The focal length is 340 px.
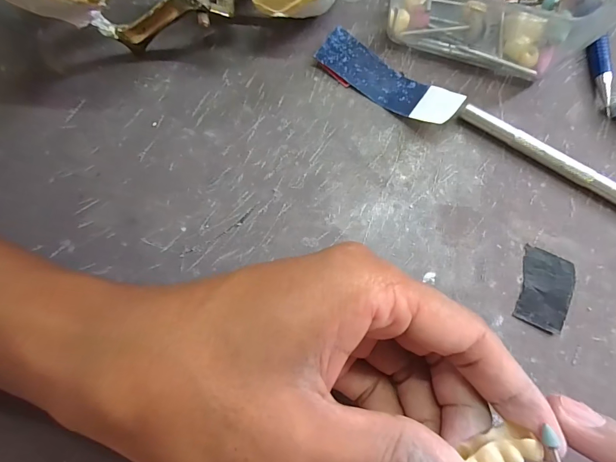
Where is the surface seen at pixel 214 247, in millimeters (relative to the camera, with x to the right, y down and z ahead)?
(-45, 8, 161)

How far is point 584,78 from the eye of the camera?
17.4 centimetres

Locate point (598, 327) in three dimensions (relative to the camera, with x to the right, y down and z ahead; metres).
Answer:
(0.130, 0.043, 0.152)

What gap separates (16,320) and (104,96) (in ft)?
0.44

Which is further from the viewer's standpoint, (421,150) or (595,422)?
(421,150)

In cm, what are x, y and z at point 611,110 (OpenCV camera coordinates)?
(14.9, -5.9, 16.6)

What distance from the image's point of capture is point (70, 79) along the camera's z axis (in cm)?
17.9

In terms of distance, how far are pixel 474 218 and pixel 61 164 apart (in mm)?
204

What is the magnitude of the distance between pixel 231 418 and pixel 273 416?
0.01 meters

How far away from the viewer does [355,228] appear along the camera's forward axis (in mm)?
162

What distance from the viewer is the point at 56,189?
165 millimetres

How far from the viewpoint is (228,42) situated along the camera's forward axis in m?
0.18

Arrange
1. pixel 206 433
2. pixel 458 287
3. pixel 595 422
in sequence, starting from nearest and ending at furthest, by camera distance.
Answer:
pixel 206 433, pixel 595 422, pixel 458 287

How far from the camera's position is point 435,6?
17.2 centimetres

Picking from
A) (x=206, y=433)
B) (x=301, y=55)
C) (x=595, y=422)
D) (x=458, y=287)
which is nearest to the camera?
(x=206, y=433)

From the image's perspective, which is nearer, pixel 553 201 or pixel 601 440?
pixel 601 440

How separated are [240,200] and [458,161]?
10.9cm

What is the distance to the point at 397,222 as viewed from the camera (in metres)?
0.16

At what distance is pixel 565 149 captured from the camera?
6.55 inches

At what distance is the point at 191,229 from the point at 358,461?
118 millimetres

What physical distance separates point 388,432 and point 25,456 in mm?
161

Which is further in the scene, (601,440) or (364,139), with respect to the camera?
(364,139)

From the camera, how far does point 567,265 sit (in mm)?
154
